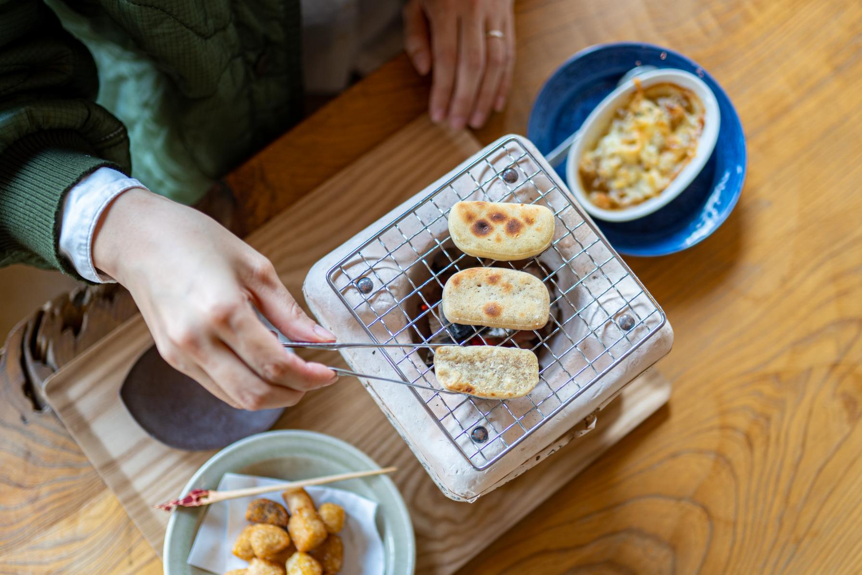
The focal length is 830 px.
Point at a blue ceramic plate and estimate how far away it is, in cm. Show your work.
Position in the image: (696, 198)
Edges: (566, 61), (718, 225)
Size in the image = sqrt((718 - 566)**2 + (225 - 61)**2) = 224 px
True size ~ 16.4 cm
Distance = focal length * true size / size in the image = 830 * 16.4 / 224 = 60.8 cm
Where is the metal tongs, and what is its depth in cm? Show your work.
Position in the image: (371, 345)
Edges: (283, 341), (459, 393)
Size in the image = sqrt((459 - 283)**2 + (393 - 341)**2) = 184 px
True size ~ 9.5 cm
Distance = focal length * true size / size in the image = 830 * 9.5 / 184 = 42.9 cm
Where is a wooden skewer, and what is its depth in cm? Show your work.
Position in the image: (252, 491)
Edges: (153, 507), (396, 469)
Size in the image = sqrt((396 - 153)**2 + (507 - 469)**2) = 246 px
True size ~ 16.3 cm
Distance = focal length * true size / size in the image = 830 * 16.3 / 246 = 55.0 cm
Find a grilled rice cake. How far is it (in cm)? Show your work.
Position in the image: (501, 229)
Edges: (449, 227), (552, 232)
Size in the image = sqrt((552 - 449)**2 + (232 - 227)**2) = 103 px
True size ~ 5.7 cm
Distance = focal length * true size / size in the image = 830 * 5.7 / 103 = 45.9 cm
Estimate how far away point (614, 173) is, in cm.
59.4
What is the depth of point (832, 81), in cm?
64.5
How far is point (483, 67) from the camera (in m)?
0.62
